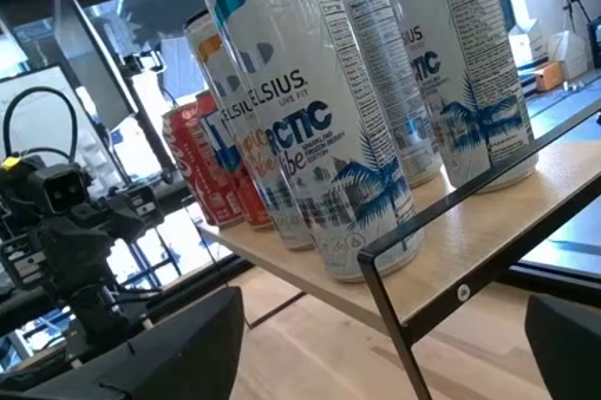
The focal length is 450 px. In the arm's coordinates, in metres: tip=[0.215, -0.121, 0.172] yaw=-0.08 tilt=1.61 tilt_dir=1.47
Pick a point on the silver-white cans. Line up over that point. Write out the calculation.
Silver-white cans: pixel (333, 137)
Spot straight below the gripper: below the image
Error right in the image ≈ -0.009 m
Error up in the image ≈ 0.127 m
Image right, in the arm's axes = (cos(yaw), sin(yaw)) = (cos(-0.08), sin(-0.08)) = (0.997, -0.080)
Image up, in the arm's axes = (-sin(yaw), cos(yaw)) = (0.080, 0.997)
Move = error right × image right + error up × image up = -0.009 × (0.997, -0.080) + 0.127 × (0.080, 0.997) = (0.001, 0.127) m
Goal = tip + move = (0.215, -0.121) + (0.001, 0.127) = (0.216, 0.006) m
Distance to move = √(0.001² + 0.127²) = 0.127 m
Already lined up (within 0.02 m)? 0.127 ≥ 0.02, so no
